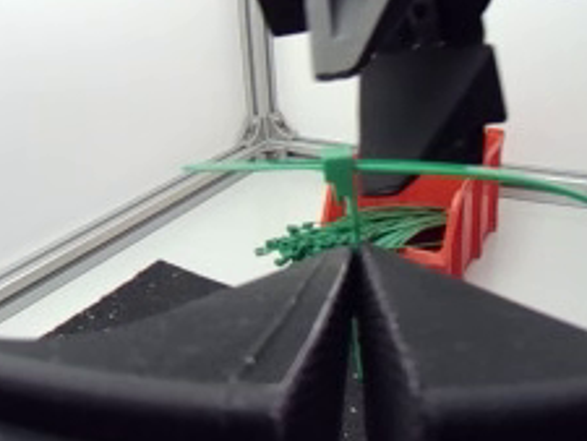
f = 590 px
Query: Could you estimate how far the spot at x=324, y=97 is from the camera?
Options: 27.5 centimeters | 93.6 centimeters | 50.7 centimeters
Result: 93.6 centimeters
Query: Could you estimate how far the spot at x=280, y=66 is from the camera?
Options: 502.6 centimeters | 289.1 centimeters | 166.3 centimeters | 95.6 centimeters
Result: 95.6 centimeters
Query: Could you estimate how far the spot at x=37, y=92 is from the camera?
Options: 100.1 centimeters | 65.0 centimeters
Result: 65.0 centimeters
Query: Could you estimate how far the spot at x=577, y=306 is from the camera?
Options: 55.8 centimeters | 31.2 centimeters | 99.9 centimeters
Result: 55.8 centimeters
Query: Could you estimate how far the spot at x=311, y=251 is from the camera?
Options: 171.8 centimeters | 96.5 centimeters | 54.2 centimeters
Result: 54.2 centimeters
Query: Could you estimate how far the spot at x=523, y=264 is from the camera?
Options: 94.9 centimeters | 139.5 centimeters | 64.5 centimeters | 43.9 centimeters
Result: 64.5 centimeters
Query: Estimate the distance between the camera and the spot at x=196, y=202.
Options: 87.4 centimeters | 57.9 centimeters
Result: 87.4 centimeters
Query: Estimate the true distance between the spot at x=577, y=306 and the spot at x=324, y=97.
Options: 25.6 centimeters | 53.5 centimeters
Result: 53.5 centimeters
